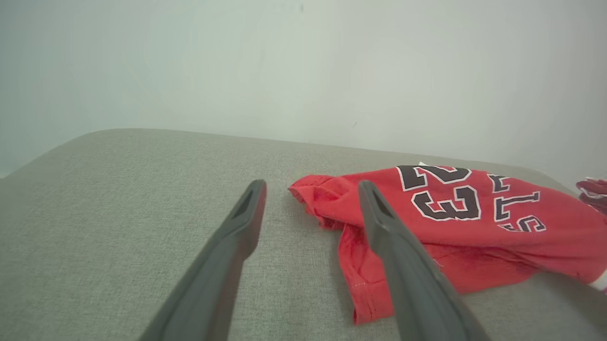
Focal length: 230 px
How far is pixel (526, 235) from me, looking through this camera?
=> 21.9 cm from the camera.
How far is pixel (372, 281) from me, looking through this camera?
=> 18.9 cm from the camera.
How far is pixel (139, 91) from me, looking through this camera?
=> 54.1 cm from the camera.
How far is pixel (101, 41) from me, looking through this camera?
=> 48.3 cm from the camera.
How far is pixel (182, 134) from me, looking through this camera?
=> 42.5 cm from the camera.
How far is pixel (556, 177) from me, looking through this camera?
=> 80.3 cm from the camera.
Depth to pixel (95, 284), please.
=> About 17.2 cm.
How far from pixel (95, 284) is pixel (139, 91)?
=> Best guess: 52.9 cm.
